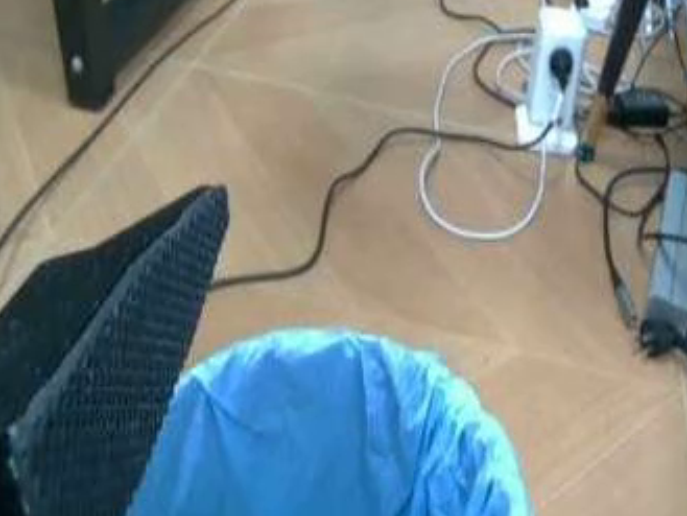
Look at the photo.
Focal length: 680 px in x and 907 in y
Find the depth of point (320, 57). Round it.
122 centimeters.

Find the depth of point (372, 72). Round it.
119 centimeters.

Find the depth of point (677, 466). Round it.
68 centimeters.

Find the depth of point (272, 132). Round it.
105 centimeters.

